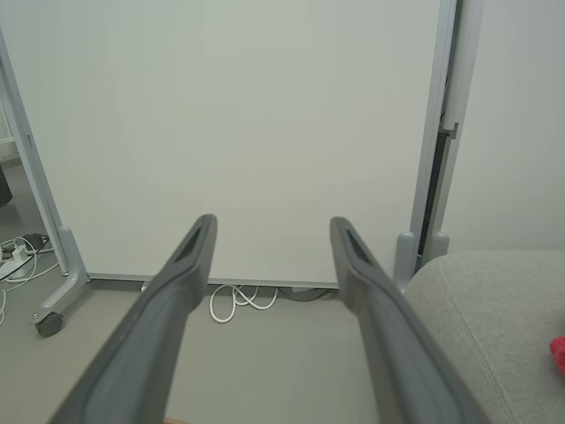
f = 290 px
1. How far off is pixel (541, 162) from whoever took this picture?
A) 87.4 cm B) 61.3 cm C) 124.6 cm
B
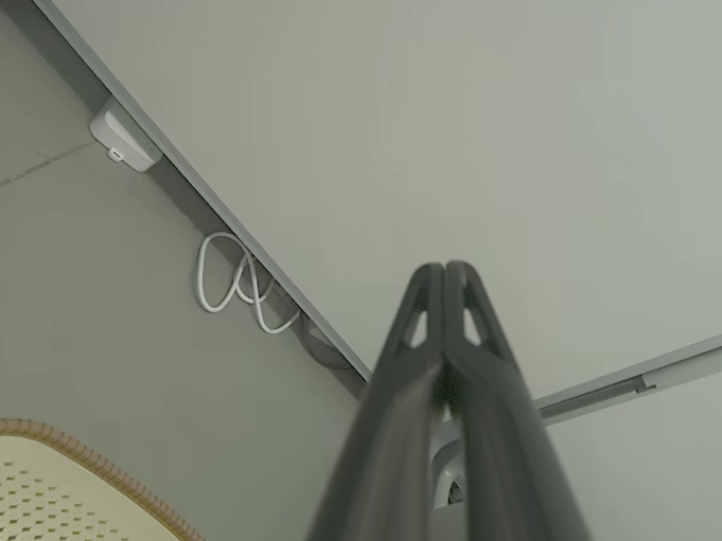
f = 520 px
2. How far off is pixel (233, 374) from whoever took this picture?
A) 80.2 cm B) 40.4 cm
A
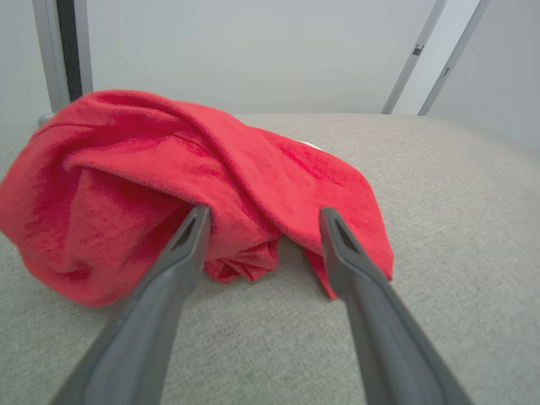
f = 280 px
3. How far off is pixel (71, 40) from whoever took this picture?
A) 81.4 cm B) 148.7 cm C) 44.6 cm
C
